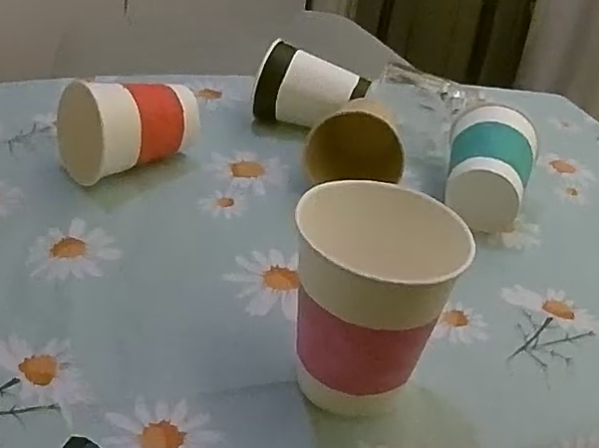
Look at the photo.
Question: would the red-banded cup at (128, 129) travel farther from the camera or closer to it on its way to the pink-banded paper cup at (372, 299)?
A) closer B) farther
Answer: A) closer

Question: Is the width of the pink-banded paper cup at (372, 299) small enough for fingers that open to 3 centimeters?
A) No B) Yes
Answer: A) No

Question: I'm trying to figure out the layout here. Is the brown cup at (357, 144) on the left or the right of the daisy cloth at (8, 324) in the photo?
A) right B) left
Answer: A) right

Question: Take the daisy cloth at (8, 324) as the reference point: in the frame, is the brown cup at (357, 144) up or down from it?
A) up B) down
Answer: A) up

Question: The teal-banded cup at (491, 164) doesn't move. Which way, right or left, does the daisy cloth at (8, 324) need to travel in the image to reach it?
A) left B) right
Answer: B) right

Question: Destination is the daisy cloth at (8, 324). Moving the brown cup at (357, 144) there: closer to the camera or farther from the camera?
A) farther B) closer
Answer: B) closer

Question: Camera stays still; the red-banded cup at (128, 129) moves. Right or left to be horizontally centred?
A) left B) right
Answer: B) right

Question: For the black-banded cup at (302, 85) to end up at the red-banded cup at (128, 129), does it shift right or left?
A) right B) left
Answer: B) left

